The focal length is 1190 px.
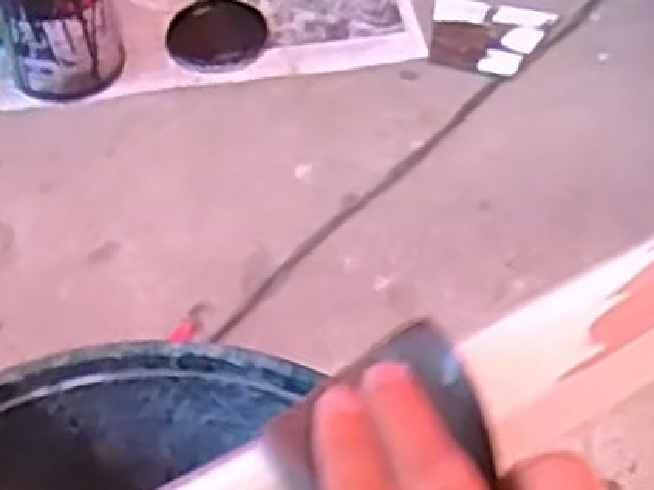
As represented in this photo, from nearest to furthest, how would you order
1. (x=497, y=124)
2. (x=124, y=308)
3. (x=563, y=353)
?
1. (x=563, y=353)
2. (x=124, y=308)
3. (x=497, y=124)

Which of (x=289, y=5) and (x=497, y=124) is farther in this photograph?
(x=289, y=5)

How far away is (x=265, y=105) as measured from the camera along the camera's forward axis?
1035 mm

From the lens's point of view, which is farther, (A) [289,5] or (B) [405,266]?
(A) [289,5]

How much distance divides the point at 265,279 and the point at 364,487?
23.80 inches

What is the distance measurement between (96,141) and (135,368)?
53.9cm

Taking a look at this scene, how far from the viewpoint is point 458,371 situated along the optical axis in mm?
358

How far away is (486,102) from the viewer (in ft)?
3.41

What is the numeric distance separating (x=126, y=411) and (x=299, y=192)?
0.46 meters

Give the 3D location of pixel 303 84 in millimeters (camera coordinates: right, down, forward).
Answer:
(-21, -144, 1059)

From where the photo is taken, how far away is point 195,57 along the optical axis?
3.574 feet

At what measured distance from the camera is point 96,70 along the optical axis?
1043 millimetres

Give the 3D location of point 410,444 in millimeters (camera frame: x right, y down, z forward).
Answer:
(23, 54, 326)

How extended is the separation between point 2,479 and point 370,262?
0.42 meters

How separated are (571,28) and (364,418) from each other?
817mm

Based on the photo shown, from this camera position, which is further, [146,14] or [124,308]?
[146,14]

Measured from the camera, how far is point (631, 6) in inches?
43.37

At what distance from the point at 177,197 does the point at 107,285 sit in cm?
10.1

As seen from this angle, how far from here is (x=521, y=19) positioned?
3.611ft

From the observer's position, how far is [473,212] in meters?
0.94

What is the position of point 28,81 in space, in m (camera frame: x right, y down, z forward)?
(-0.266, -0.146, 1.041)

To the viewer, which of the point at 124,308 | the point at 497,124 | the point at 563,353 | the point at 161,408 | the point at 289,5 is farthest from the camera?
the point at 289,5

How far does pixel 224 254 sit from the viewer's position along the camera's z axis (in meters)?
0.93
